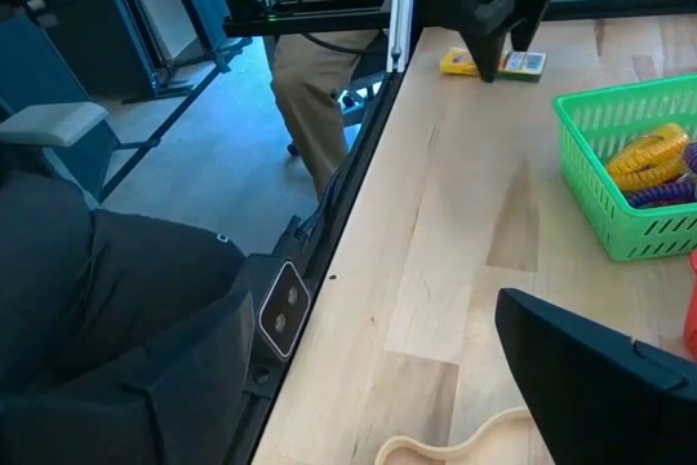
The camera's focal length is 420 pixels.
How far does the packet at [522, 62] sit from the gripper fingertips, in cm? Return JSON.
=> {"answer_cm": 37.6}
